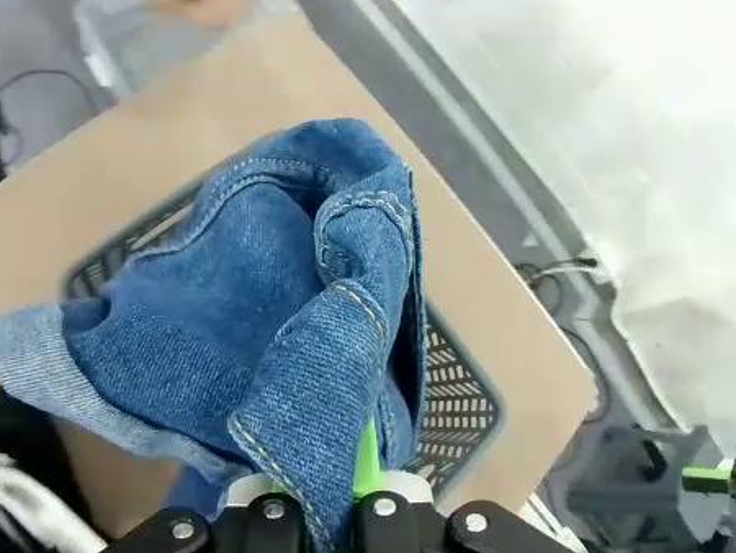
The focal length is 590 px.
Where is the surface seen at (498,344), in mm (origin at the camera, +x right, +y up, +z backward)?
(144, -75, -641)

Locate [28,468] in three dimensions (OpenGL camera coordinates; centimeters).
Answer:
(-26.0, -15.4, -39.1)

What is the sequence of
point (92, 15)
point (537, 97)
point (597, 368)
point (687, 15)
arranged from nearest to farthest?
point (687, 15) → point (92, 15) → point (537, 97) → point (597, 368)

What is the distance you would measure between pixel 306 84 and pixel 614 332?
1.685 m

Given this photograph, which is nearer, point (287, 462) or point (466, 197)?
point (287, 462)

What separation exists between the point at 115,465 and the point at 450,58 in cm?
165.7

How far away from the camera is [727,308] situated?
5.103 ft

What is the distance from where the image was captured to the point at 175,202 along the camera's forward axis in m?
0.399

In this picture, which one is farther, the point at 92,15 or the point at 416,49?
the point at 416,49

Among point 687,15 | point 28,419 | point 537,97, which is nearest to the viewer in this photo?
point 28,419

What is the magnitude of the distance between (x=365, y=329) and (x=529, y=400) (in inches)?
22.38

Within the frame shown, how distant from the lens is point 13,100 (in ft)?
4.194

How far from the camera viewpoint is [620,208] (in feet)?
5.465

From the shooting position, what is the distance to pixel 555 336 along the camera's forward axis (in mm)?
682

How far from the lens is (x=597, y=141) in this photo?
159.0cm

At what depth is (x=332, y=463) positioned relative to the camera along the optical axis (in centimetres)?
11.3

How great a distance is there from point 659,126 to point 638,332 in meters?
0.776

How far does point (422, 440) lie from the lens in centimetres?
53.4

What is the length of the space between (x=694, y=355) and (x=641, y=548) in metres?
0.664

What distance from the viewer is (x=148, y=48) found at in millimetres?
1409

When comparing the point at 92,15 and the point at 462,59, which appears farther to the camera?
the point at 462,59

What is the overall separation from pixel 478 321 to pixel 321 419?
54.0cm

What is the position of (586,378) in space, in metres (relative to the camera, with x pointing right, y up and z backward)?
(0.270, -0.126, -0.690)
